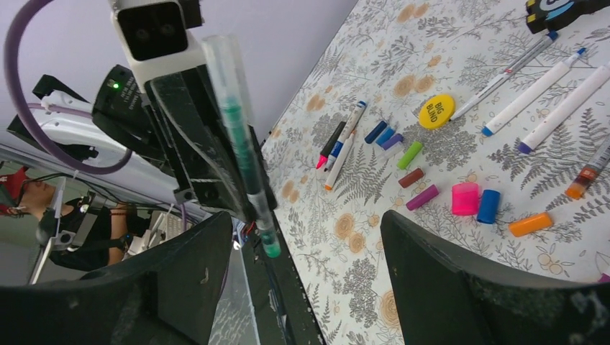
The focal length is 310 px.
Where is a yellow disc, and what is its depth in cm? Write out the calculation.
Location: (436, 111)
Edges: (422, 126), (451, 97)
Size in the image = sqrt((451 - 422)^2 + (126 - 97)^2) = 41 px
True size: about 5.1 cm
Distance from the camera = focal length * true size / size in the image = 310 * 5.1 / 41 = 38.6 cm
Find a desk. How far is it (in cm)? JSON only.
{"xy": [337, 280], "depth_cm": 42.8}
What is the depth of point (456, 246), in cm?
9.5
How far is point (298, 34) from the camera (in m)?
0.864
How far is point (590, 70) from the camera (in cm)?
28.4
